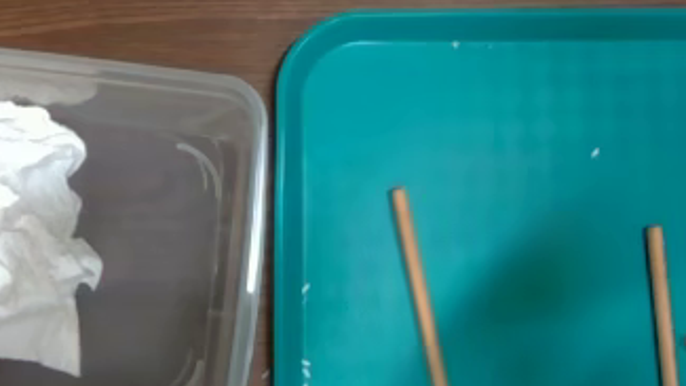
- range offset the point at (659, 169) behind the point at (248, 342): 13.0 centimetres
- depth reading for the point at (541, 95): 41.3 centimetres
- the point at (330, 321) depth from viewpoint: 38.5 centimetres
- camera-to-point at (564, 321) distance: 40.2 centimetres
